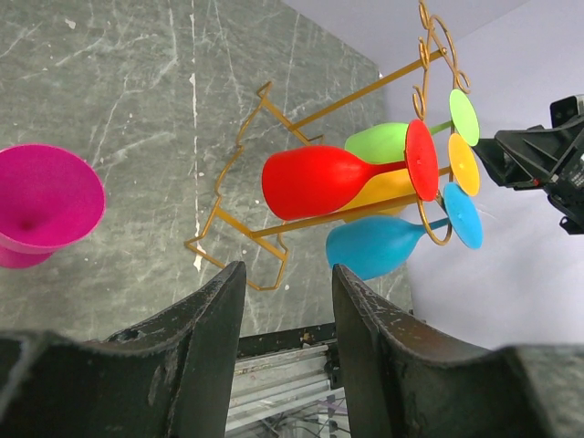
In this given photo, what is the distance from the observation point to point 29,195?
325 mm

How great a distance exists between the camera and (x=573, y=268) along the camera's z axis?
709mm

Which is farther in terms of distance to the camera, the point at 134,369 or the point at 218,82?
the point at 218,82

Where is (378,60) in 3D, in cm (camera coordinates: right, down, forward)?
(25.4, -46.9, 103.7)

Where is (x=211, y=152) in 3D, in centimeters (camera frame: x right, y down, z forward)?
(-13.1, -11.2, 58.3)

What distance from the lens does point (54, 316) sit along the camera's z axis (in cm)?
39.4

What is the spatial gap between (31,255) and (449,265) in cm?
84.9

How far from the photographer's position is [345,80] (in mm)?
910

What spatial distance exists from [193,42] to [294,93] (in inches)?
9.20

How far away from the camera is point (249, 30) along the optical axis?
2.313 ft

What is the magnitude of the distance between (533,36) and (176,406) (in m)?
1.03

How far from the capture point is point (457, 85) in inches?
18.54

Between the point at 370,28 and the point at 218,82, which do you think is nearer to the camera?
the point at 218,82

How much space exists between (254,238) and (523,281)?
2.011 feet

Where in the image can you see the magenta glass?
(46,201)

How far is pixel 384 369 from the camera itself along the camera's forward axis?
72 millimetres

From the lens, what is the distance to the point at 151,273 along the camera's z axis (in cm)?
47.7

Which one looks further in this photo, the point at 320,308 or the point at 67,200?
the point at 320,308
